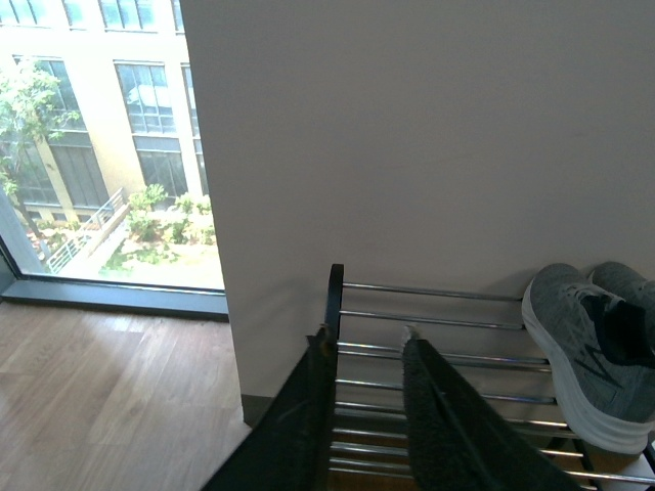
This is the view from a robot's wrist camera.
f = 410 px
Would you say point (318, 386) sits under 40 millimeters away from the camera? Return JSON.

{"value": false}

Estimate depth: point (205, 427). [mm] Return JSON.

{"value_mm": 912}

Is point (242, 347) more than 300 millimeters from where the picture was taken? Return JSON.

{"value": true}

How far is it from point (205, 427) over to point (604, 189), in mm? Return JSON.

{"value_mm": 877}

